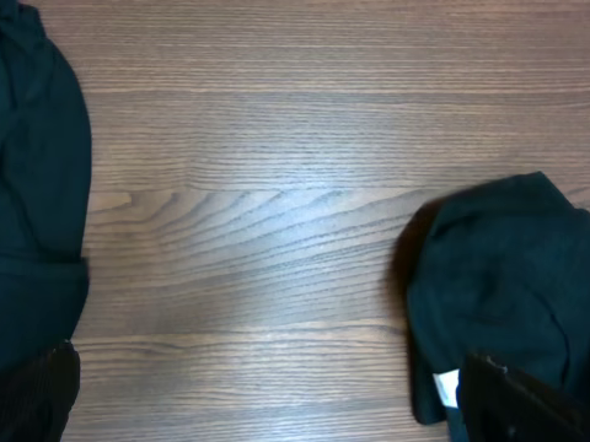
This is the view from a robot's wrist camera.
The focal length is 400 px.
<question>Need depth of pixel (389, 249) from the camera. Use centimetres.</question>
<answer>Roughly 38 centimetres from the viewpoint.</answer>
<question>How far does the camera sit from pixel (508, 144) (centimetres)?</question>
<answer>Estimated at 41 centimetres.</answer>
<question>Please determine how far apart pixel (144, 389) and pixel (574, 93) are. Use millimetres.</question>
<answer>About 505 millimetres apart.</answer>
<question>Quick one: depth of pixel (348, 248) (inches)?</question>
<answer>Maybe 15 inches.</answer>
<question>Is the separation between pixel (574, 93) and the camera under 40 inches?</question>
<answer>Yes</answer>
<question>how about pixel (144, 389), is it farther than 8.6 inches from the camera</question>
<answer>Yes</answer>
